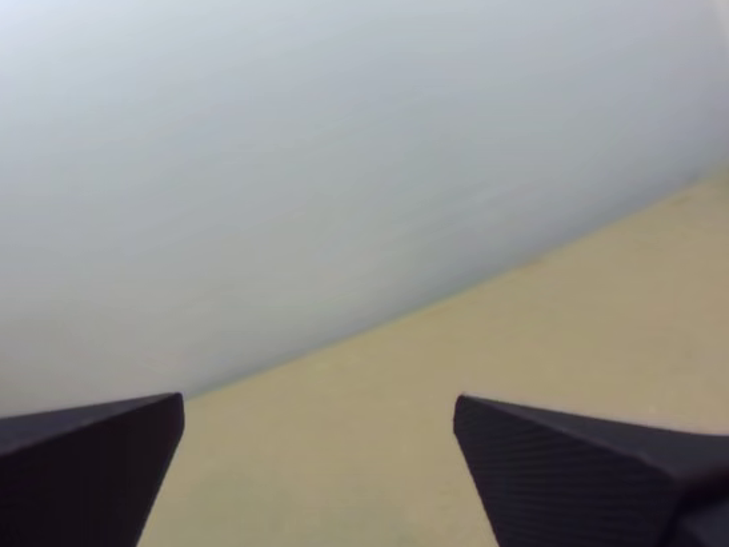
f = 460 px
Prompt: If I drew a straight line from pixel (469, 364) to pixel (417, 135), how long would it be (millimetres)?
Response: 328 millimetres

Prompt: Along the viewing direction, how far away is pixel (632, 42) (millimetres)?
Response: 683 millimetres

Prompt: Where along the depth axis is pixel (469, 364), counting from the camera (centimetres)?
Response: 39.9 centimetres

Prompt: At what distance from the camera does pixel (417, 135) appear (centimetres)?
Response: 59.2 centimetres

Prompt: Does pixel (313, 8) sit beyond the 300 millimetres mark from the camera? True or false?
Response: true

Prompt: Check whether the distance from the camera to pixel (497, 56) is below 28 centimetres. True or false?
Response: false

